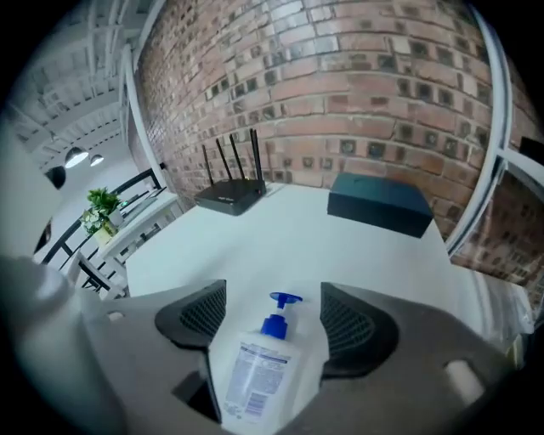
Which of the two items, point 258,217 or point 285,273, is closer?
point 285,273

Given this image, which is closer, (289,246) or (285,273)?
(285,273)

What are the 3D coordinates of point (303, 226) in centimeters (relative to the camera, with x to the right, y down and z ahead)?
(7.2, 2.3, 29.8)

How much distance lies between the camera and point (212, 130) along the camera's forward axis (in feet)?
1.784

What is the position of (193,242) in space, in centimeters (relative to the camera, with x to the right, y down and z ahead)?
(-20.9, 6.8, 30.5)

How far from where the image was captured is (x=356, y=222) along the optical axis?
0.909 feet

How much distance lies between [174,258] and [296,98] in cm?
55.5

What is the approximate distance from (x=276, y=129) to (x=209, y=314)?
1.620 feet

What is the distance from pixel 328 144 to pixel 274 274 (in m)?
0.380

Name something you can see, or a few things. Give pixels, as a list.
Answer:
- white pump bottle (254,374)

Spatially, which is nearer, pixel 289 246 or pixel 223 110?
pixel 289 246

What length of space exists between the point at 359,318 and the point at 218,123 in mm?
735

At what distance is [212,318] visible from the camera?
0.211ft

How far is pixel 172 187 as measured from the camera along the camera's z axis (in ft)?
4.636

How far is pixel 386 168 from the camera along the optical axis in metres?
0.279

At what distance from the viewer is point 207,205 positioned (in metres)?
0.424

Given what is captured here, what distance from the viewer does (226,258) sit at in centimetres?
25.3

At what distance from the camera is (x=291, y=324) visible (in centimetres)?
14.4
